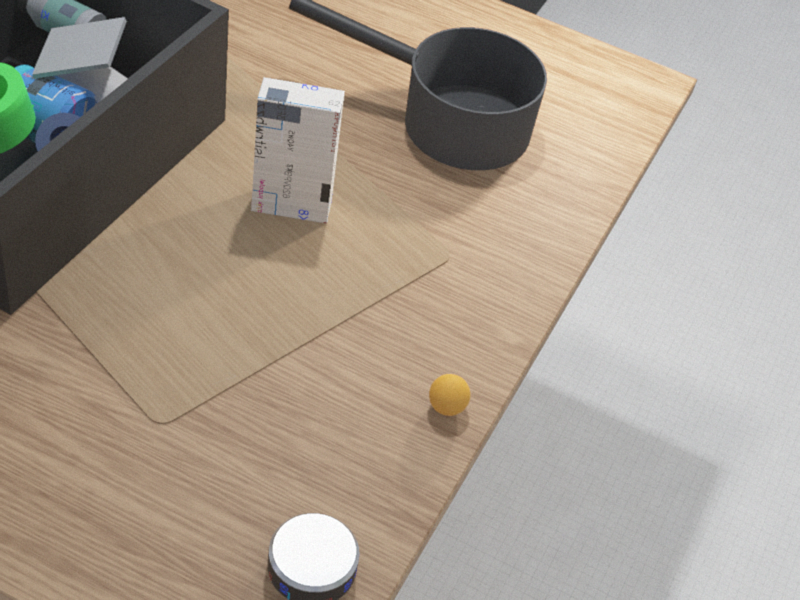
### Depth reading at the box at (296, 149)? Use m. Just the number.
1.52

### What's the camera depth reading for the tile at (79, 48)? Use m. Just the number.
1.56

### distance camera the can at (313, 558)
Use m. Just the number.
1.26

